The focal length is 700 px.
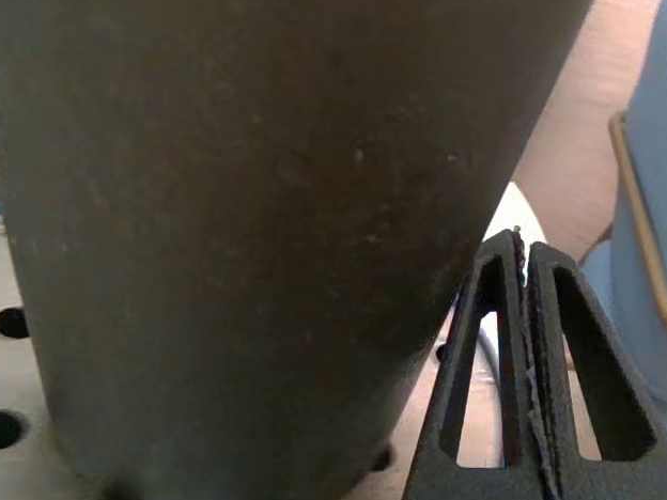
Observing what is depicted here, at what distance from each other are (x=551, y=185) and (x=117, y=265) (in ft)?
3.828

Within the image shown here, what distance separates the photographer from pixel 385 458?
12.6 cm

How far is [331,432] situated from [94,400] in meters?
0.031

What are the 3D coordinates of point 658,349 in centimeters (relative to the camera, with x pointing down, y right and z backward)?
(10.0, 32.4, -64.9)

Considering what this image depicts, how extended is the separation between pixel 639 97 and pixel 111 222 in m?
0.858

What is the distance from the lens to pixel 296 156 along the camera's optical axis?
0.065 meters

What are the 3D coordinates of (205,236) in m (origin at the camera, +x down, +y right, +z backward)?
(-0.001, -0.012, -0.071)

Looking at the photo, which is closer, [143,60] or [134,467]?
[143,60]

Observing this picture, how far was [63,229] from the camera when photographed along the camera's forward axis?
7.7 centimetres

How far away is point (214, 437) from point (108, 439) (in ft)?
0.055

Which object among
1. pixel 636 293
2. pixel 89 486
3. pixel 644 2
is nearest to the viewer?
pixel 89 486

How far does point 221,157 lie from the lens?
0.065 m

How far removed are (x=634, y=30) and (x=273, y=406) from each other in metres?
1.069

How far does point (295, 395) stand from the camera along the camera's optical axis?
0.292ft

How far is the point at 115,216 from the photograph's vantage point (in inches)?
2.85

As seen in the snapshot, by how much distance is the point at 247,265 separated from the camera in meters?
0.073

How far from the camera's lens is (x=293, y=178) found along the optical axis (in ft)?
0.218

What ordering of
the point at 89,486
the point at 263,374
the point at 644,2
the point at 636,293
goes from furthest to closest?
the point at 644,2, the point at 636,293, the point at 89,486, the point at 263,374

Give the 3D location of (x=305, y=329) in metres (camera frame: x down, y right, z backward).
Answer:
(0.009, -0.003, -0.081)

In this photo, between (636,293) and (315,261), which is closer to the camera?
(315,261)

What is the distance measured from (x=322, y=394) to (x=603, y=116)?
1.102m

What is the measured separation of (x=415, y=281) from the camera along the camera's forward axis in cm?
8.3

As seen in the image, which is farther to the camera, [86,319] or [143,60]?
[86,319]
